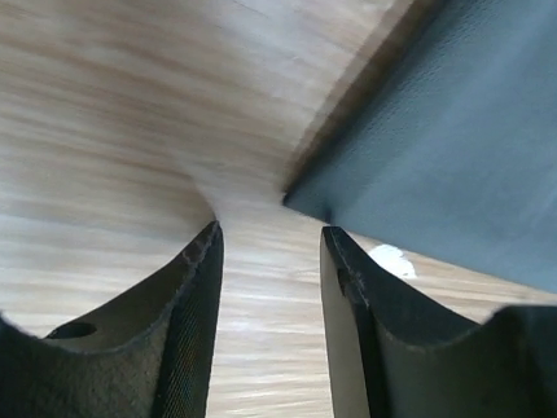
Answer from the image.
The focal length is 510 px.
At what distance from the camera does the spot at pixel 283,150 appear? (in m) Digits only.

0.140

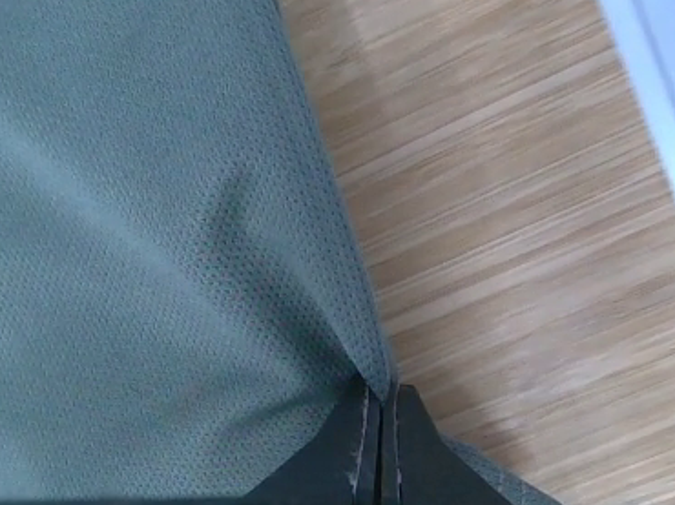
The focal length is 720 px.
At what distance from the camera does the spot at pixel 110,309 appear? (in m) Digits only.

0.164

